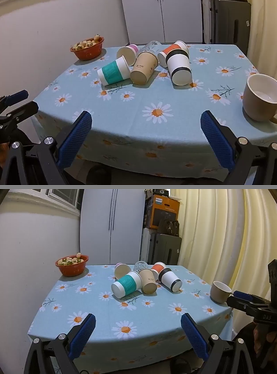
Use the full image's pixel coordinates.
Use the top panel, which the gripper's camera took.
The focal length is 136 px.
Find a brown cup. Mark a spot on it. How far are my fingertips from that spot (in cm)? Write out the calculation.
Where the fingertips would meet: pixel (146, 112), depth ~ 12.9 cm
Brown cup: pixel (143, 68), depth ~ 36.7 cm
Forward = object depth - fingertip depth = 36.7 - 12.9 = 23.8 cm
Right of the fingertips ~ -0.5 cm
Down from the fingertips ~ -5.5 cm
Distance = sqrt(forward**2 + right**2 + down**2) = sqrt(23.8**2 + (-0.5)**2 + (-5.5)**2) = 24.4 cm
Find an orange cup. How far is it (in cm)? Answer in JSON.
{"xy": [166, 53], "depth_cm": 42.6}
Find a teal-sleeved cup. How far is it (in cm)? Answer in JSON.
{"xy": [115, 71], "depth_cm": 37.9}
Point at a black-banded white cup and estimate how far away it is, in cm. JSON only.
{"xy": [179, 67], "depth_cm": 33.3}
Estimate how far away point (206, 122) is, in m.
0.10
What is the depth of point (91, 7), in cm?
108.5
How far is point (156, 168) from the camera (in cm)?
30.8
